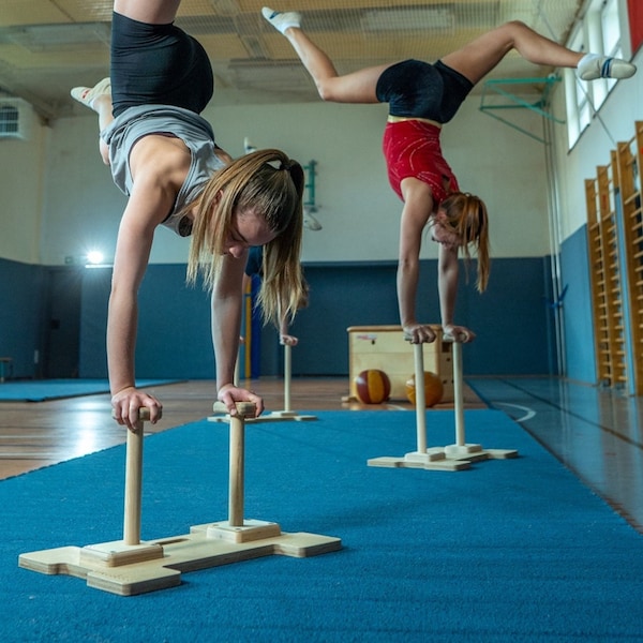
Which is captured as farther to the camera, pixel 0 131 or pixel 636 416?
pixel 0 131

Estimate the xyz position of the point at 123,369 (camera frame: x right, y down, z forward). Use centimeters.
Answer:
(-36, 9, 121)

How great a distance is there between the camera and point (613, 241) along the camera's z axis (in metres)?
6.35

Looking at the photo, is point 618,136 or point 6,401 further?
point 618,136

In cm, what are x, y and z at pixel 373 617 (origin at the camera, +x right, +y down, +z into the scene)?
(7, 41, 92)

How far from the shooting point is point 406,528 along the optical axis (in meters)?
1.43

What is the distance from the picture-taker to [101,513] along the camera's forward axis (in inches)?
60.8

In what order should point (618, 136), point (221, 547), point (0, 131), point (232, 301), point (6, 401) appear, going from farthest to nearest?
point (0, 131), point (618, 136), point (6, 401), point (232, 301), point (221, 547)

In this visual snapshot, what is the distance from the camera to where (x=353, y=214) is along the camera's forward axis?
976 cm

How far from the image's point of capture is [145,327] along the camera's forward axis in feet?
32.5

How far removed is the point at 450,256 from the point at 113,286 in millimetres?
1628

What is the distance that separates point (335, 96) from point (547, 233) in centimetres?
743

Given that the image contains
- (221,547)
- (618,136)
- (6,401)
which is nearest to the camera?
(221,547)

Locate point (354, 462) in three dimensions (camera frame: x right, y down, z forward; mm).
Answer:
(115, 497, 2322)

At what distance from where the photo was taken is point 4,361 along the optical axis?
29.1 feet

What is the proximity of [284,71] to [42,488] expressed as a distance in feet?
26.7

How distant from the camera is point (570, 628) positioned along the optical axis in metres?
0.88

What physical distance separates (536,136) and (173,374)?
20.7 feet

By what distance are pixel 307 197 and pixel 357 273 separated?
1.36m

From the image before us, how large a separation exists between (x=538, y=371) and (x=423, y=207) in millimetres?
7496

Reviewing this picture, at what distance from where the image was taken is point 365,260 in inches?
382

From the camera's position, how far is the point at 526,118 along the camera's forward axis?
9500mm

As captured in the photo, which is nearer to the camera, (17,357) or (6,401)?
(6,401)
